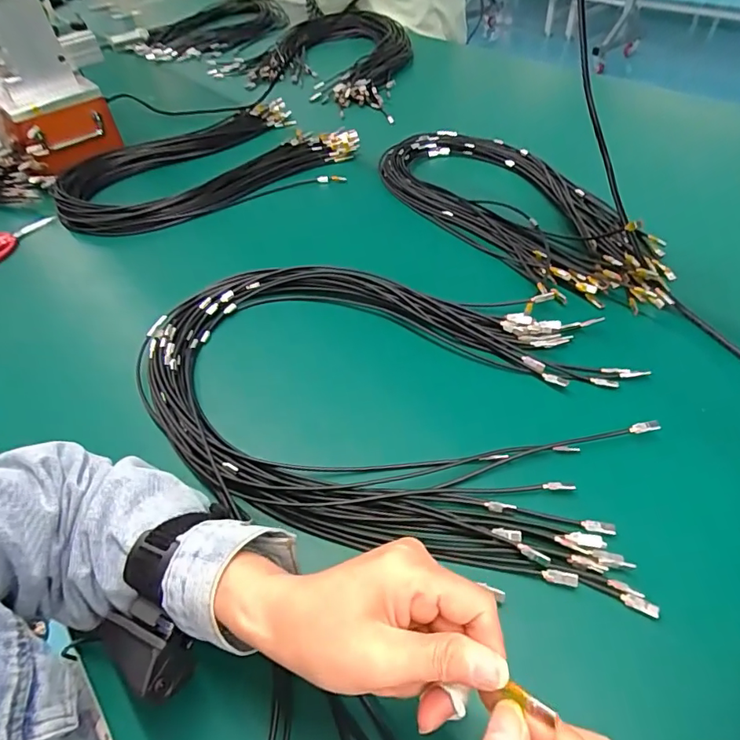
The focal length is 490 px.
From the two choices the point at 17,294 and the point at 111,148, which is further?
the point at 111,148

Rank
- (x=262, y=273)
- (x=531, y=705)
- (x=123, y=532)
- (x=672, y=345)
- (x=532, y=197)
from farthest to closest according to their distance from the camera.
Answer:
(x=532, y=197)
(x=262, y=273)
(x=672, y=345)
(x=123, y=532)
(x=531, y=705)

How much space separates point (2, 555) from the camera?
0.274 m

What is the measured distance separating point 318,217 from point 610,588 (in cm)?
67.4

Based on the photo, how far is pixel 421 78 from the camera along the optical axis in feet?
4.129

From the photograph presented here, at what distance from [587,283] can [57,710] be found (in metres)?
0.582

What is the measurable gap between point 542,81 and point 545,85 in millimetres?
19

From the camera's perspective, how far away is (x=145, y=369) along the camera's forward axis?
525mm

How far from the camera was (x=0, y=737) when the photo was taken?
9.15 inches

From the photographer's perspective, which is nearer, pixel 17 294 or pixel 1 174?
pixel 17 294

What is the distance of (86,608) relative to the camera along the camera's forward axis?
0.318 metres

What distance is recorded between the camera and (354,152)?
2.813 ft

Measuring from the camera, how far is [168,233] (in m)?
0.757

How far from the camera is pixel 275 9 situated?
169.8 centimetres

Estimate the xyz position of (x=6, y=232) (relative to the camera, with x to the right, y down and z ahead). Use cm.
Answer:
(-58.1, -22.0, 77.8)

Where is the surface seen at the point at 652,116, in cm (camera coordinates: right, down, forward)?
(67.9, -60.9, 117.1)

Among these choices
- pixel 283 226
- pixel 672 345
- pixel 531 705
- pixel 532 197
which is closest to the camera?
pixel 531 705

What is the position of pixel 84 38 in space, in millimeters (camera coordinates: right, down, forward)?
(-521, -604, 889)

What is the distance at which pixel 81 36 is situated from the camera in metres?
0.887

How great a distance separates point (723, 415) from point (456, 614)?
0.368m

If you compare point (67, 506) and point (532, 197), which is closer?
point (67, 506)

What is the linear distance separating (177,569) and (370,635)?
122 millimetres

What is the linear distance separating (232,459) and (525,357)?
29.9 cm
